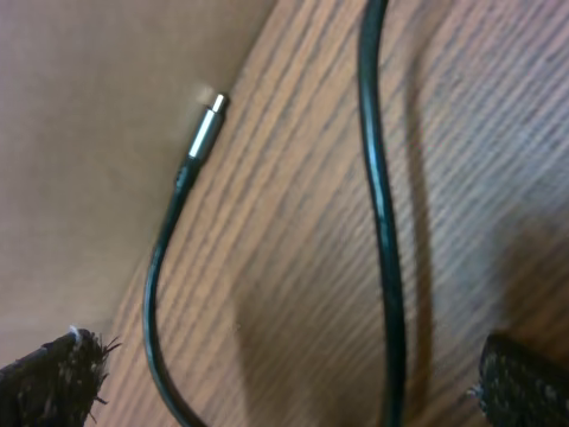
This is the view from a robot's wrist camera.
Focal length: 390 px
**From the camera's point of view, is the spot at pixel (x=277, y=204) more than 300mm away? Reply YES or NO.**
NO

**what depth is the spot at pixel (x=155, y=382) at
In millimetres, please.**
176mm

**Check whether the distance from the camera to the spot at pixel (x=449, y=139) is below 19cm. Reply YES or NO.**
YES

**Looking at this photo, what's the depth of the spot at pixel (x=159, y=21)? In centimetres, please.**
13.6cm

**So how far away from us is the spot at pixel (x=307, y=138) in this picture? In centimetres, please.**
14.0cm

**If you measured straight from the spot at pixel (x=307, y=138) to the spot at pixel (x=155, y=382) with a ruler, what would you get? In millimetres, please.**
129mm

